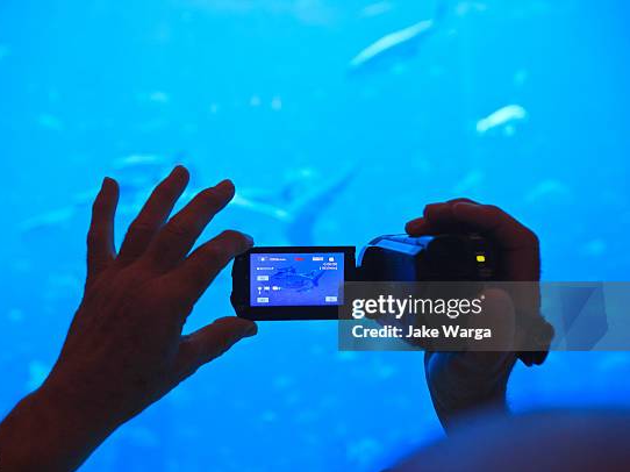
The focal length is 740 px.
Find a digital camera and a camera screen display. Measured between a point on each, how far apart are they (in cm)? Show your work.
Digital camera: pixel (339, 266), depth ~ 51.0 cm
Camera screen display: pixel (295, 279), depth ~ 50.9 cm
Difference across the image ~ 3.2 cm
Depth difference = 51.0 - 50.9 = 0.1 cm
Total distance = sqrt(difference across the image**2 + depth difference**2) = sqrt(3.2**2 + 0.1**2) = 3.2 cm
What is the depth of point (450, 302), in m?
0.415
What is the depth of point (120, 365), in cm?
34.3
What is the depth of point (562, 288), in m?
0.464
